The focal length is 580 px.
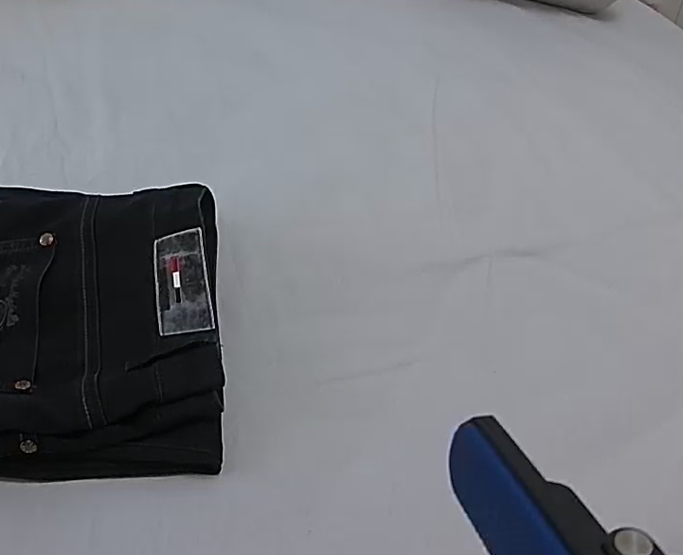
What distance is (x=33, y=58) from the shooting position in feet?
2.103

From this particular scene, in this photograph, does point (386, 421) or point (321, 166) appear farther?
point (321, 166)

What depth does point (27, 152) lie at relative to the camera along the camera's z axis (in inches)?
19.85

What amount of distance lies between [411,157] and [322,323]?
23.9cm

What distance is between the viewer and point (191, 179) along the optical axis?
0.506 m

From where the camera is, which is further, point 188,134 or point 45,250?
point 188,134

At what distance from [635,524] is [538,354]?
150 millimetres

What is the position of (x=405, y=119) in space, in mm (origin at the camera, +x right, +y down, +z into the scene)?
(75, -172, 629)

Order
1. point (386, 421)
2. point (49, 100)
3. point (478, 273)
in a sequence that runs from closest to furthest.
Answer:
point (386, 421) < point (478, 273) < point (49, 100)

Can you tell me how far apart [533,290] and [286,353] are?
0.718 ft

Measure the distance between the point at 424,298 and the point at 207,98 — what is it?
0.337 m

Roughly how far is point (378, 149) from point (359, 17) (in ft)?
1.181

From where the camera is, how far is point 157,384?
323 millimetres

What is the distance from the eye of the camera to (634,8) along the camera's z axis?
3.976 ft

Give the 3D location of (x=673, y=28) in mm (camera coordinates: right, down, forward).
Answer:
(852, -575, 1173)

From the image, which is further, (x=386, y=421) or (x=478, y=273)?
(x=478, y=273)

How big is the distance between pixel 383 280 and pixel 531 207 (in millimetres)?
198

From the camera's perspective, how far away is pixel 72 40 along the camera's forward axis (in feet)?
2.242

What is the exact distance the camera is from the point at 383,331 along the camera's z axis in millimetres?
420

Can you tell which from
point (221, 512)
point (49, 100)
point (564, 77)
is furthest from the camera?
point (564, 77)

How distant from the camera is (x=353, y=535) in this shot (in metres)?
0.313

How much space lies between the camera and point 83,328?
1.154 ft

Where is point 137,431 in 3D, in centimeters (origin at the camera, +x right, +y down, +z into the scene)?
(-11.4, 9.0, 31.2)
